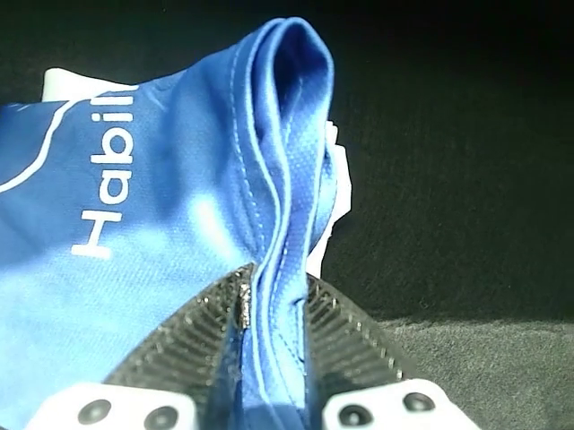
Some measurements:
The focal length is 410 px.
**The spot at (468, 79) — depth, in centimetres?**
32

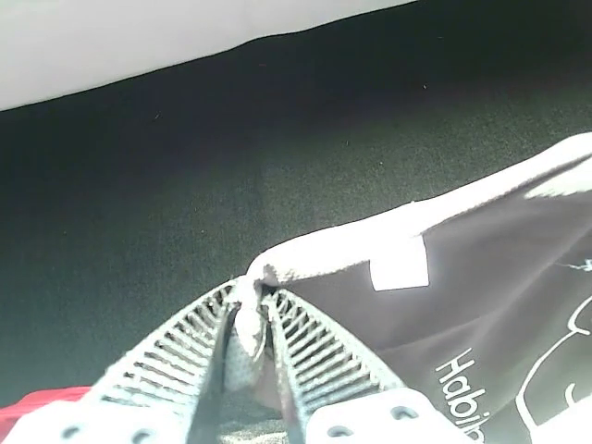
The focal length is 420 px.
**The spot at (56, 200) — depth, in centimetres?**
35

